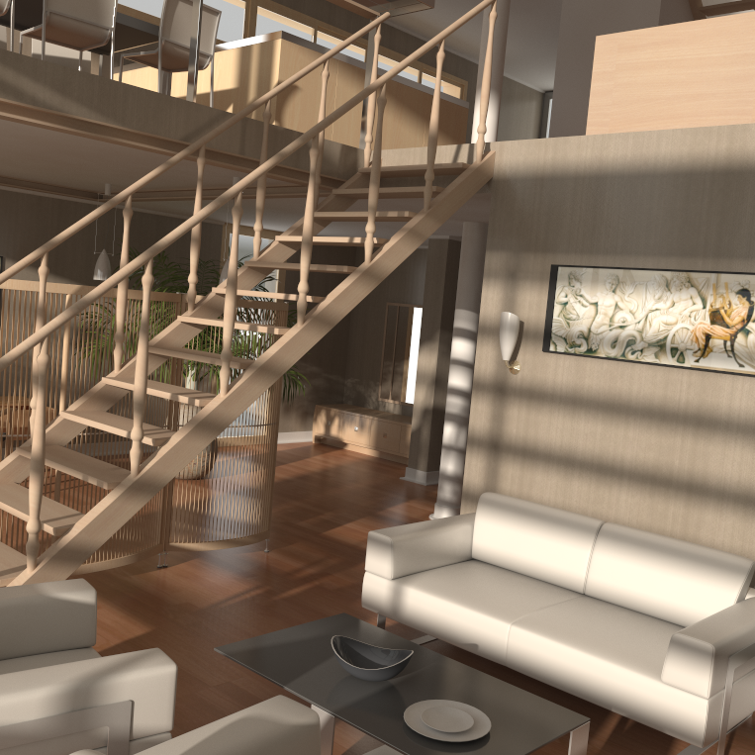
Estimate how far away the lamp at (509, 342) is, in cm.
500.7
